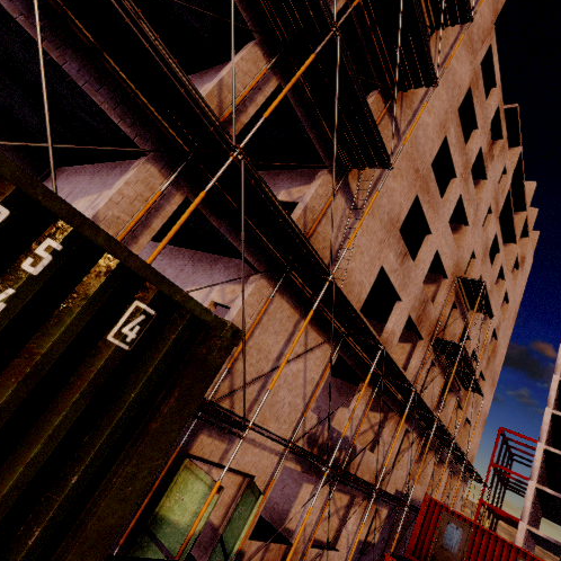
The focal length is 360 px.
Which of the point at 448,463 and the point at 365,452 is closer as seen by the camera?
the point at 365,452

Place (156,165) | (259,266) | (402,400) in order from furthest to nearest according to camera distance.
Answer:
(402,400)
(259,266)
(156,165)

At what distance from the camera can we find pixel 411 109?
13933 mm

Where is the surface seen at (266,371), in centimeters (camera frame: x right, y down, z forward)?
(-36, 256, 1052)

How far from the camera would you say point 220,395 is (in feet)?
31.1

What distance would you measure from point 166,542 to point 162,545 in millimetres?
88

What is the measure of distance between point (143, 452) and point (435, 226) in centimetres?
1798

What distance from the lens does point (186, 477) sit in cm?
882

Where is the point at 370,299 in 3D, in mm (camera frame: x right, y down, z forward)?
(4868, 948, 19076)

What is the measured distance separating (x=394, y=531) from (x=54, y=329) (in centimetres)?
3064

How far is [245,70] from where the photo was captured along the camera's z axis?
27.1ft

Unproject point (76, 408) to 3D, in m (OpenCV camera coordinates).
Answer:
(-0.96, 0.60, 1.84)

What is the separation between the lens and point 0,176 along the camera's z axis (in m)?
1.53

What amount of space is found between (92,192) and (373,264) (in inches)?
375

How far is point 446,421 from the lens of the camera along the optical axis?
78.2 feet

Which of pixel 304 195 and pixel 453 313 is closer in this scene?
pixel 304 195

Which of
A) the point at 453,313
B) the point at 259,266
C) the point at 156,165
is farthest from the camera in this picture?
the point at 453,313

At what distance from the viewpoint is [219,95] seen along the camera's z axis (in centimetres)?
792

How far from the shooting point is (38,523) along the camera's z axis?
6.01 ft

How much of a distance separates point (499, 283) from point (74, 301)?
117 feet

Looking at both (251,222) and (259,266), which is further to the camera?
(259,266)

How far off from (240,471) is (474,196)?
780 inches

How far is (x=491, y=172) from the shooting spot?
2274 centimetres
